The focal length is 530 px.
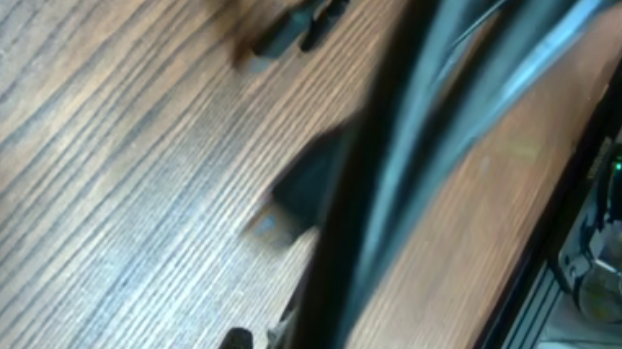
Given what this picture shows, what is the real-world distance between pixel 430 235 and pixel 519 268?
0.443ft

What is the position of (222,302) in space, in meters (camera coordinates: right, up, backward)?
(-0.042, -0.060, -0.246)

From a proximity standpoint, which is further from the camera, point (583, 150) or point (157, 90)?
point (583, 150)

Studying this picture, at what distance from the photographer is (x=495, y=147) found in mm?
385

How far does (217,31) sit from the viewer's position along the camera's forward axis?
218 mm

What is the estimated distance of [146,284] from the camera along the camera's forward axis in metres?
0.22

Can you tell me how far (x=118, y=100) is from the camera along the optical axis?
195 mm

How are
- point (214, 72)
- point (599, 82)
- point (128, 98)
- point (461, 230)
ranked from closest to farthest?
point (128, 98), point (214, 72), point (461, 230), point (599, 82)

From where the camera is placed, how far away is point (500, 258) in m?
0.42

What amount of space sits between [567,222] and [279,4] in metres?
0.32

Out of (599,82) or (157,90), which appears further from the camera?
(599,82)

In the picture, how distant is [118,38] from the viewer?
19.0 cm

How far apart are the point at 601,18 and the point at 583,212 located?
16.7 cm

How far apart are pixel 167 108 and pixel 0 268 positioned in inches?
3.30

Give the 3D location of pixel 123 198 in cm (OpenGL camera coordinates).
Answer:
(-7.4, -0.9, -20.3)

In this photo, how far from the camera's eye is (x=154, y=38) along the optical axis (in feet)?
0.66

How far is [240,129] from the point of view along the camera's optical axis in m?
0.23

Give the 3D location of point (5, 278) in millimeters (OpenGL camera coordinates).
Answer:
(-107, -36, -179)

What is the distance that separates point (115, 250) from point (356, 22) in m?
0.16

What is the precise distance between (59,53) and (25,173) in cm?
4.3

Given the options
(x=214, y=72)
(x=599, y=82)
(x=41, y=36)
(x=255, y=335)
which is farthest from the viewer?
(x=599, y=82)

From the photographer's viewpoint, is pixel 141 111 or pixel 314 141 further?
pixel 314 141

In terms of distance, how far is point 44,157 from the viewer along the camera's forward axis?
180 millimetres
